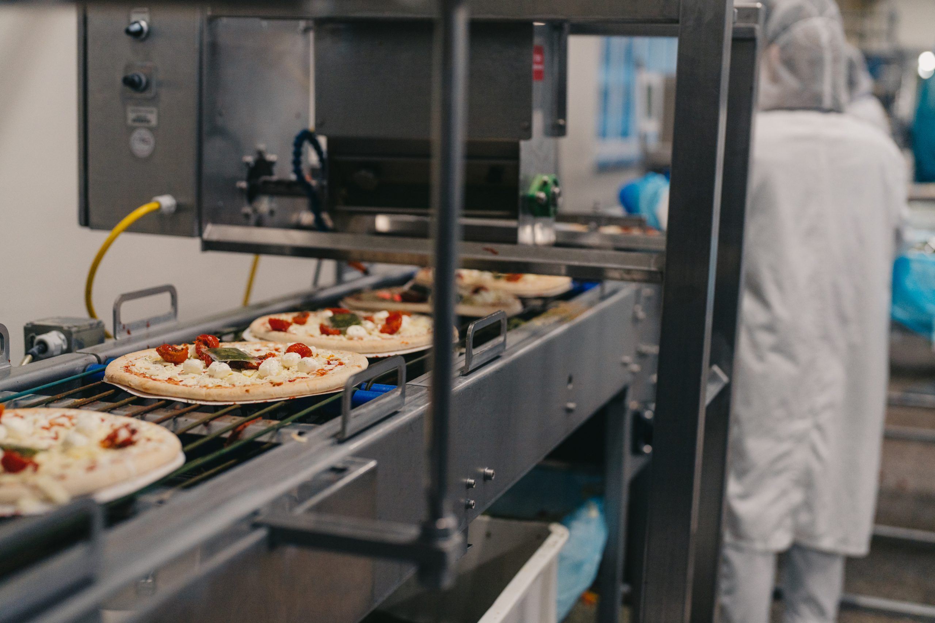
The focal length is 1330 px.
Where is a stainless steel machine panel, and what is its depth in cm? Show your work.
Position in the image: (140, 118)
Endpoints: (138, 230), (140, 9)
Apparent span = sqrt((140 - 138)**2 + (230 - 9)**2) = 221 px
Actual span ~ 29.6 cm
Distance = focal length * actual span / apparent span = 1330 * 29.6 / 221 = 178.1 cm
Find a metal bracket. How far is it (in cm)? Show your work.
Position in the image: (366, 539)
Endpoints: (256, 522), (460, 554)
Apparent span = sqrt((460 - 256)**2 + (554 - 522)**2) = 206 px
Actual span ~ 17.2 cm
Distance = focal length * actual span / apparent span = 1330 * 17.2 / 206 = 111.0 cm
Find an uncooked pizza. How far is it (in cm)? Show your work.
Position in the image: (234, 370)
Endpoints: (105, 372), (365, 367)
Apparent span = sqrt((365 - 105)**2 + (372 - 367)**2) = 260 px
Actual span ~ 28.0 cm
Distance = focal length * actual span / apparent span = 1330 * 28.0 / 260 = 143.2 cm
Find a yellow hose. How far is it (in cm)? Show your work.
Position in the image: (107, 246)
Endpoints: (84, 305), (144, 203)
Apparent span = sqrt((144 - 84)**2 + (305 - 203)**2) = 118 px
Actual span ~ 15.7 cm
Distance = focal length * actual span / apparent span = 1330 * 15.7 / 118 = 177.0 cm
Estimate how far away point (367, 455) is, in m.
1.285
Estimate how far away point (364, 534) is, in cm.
111.3
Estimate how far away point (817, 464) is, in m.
2.359
